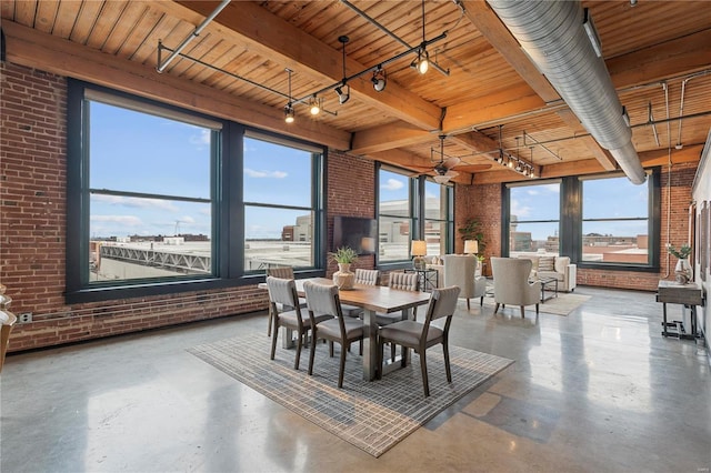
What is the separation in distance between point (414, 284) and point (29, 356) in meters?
4.13

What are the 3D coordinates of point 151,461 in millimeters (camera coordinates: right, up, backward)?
(-1170, -1291, -1999)

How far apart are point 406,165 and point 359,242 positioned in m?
2.35

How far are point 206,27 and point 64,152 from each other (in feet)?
7.94

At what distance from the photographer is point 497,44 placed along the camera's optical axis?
304cm

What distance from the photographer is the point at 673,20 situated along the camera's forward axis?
3.16 metres

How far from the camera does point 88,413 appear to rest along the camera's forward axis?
2.51m

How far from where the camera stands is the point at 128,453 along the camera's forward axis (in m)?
2.07

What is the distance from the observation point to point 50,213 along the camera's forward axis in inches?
153

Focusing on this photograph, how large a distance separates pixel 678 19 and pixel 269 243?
18.9 feet

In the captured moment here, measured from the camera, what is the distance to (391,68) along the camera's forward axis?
417cm

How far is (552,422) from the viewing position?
244 centimetres

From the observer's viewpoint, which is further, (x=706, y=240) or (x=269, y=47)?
(x=706, y=240)

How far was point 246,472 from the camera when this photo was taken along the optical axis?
1912 millimetres

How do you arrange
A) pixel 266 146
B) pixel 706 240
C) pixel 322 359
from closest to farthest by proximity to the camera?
1. pixel 322 359
2. pixel 706 240
3. pixel 266 146

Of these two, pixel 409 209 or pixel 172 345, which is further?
pixel 409 209

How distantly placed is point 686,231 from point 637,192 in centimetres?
133

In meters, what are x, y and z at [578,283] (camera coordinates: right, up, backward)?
(5.87, -1.24, -9.17)

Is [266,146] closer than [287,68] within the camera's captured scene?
No

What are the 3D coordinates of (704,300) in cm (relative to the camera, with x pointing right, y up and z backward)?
(428, -78, -427)

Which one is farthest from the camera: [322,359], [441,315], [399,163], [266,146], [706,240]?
[399,163]

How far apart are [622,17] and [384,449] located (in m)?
4.05

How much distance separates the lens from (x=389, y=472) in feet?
6.31
